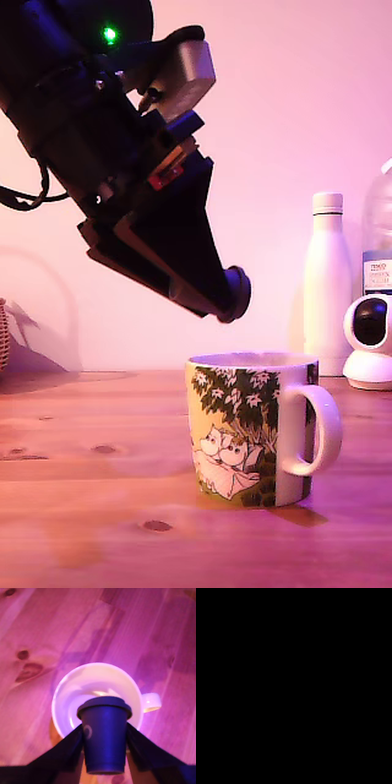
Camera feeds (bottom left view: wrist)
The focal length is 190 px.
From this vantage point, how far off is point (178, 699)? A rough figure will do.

265 mm.

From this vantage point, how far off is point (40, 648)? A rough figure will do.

264 mm.

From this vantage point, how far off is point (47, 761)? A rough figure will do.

84 mm.

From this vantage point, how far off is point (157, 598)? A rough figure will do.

313 mm.

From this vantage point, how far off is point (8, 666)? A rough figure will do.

252 mm.

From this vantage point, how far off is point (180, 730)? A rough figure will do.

252 mm.

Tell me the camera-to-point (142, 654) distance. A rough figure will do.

280 mm.

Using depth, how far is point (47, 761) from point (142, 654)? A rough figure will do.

229 mm.

